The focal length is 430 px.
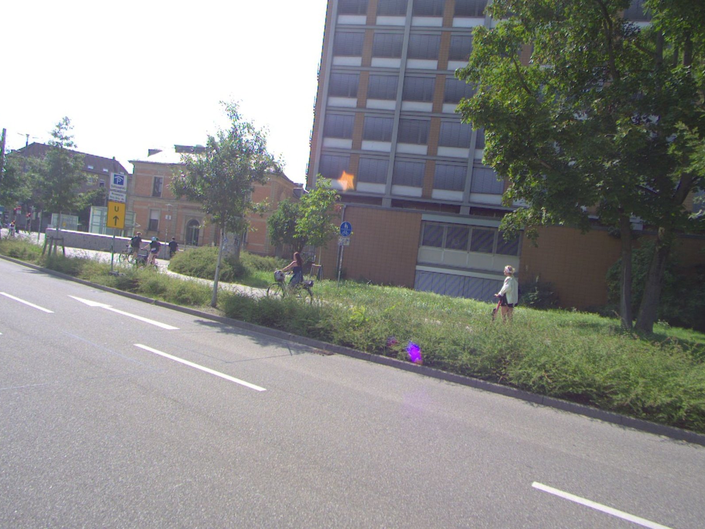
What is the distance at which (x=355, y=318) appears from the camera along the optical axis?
28.8 feet

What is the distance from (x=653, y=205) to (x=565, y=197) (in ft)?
7.65

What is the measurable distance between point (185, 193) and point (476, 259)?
17928 mm

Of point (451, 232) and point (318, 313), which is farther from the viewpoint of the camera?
point (451, 232)

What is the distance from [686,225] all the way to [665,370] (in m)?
7.64

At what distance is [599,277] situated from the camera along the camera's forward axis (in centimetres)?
2321

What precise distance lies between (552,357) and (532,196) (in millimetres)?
8669

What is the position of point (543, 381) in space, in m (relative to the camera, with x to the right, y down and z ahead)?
(2.91, 1.72, 6.51)

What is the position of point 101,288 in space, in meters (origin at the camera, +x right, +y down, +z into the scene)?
(-7.91, 0.75, 13.88)

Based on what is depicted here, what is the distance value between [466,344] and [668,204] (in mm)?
8376

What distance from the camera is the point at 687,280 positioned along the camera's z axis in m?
20.8

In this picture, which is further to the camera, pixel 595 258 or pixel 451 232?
pixel 451 232

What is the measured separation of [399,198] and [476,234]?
1162 cm

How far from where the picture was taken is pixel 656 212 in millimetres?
11785

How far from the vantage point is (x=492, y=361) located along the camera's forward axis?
702 cm

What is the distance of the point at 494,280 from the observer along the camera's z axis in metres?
24.8

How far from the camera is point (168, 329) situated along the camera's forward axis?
333 inches

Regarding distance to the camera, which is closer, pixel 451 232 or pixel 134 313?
pixel 134 313

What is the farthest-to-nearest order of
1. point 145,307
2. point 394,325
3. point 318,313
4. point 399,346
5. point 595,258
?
point 595,258
point 145,307
point 318,313
point 394,325
point 399,346

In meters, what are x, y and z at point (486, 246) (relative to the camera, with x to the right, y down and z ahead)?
(7.79, -1.01, 25.05)

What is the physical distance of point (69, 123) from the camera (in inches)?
760

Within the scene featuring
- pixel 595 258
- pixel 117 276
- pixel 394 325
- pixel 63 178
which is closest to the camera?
pixel 394 325

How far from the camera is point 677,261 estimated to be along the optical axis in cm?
2047
